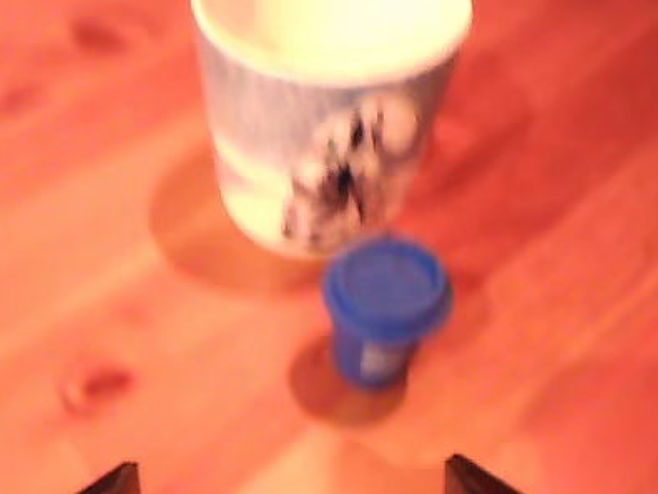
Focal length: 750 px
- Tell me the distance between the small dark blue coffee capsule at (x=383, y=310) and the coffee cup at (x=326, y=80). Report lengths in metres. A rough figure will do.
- approx. 0.06 metres
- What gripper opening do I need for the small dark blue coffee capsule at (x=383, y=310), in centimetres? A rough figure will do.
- approx. 3 centimetres
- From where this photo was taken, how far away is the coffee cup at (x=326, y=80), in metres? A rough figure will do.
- approx. 0.20 metres
